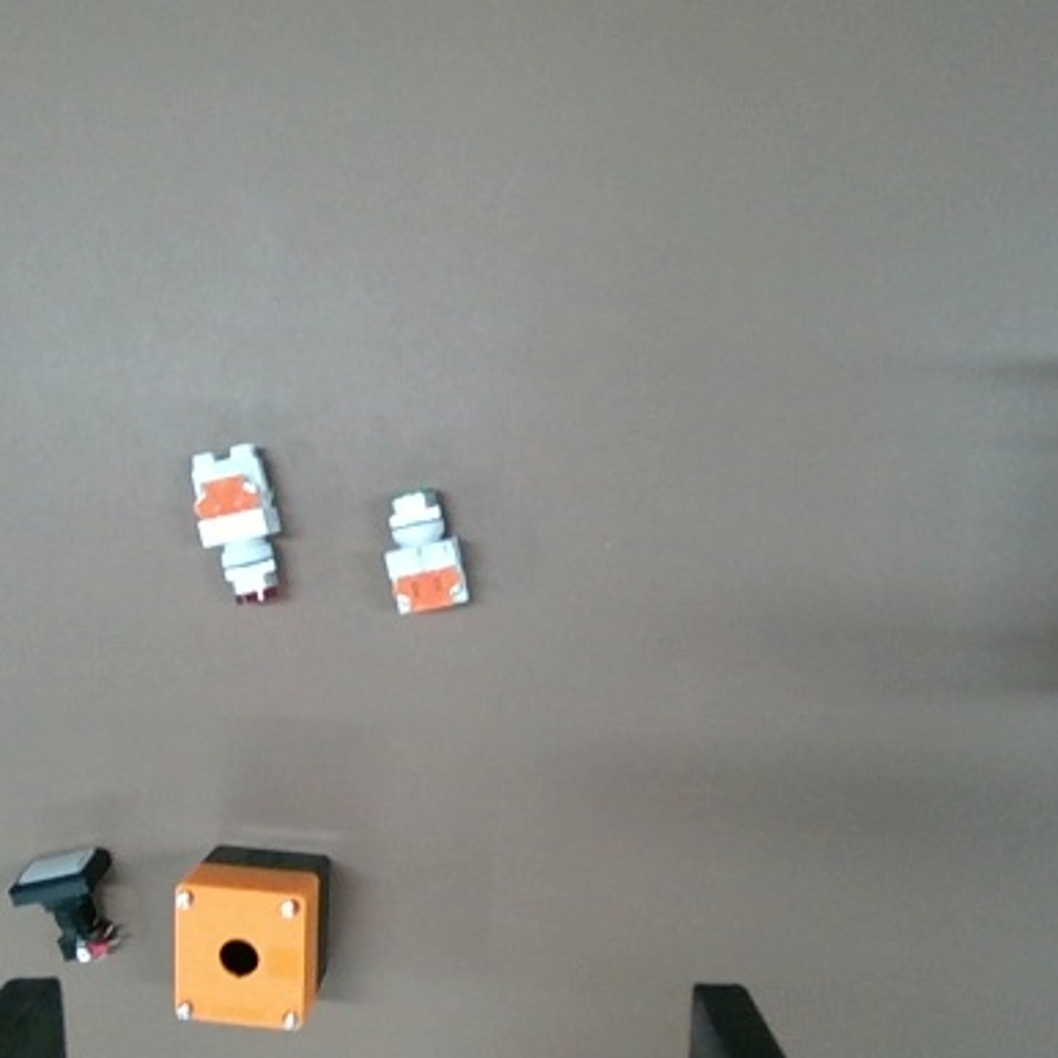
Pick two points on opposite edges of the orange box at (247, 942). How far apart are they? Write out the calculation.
Actual size ≈ 9.3 cm
Opposite edges: (242, 1025), (254, 853)
Size in pixels = √((254 − 242)² + (1025 − 853)²) = 172 px
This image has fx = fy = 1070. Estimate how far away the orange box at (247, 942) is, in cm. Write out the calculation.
Distance from the camera = focal length × actual size ÷ size in pixels = 1070 × 9.3 ÷ 172 = 57.9 cm
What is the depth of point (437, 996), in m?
0.626
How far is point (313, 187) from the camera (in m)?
0.561
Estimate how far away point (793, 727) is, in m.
0.580
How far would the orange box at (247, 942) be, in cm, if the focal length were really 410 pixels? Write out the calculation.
Distance from the camera = focal length × actual size ÷ size in pixels = 410 × 9.3 ÷ 172 = 22.2 cm
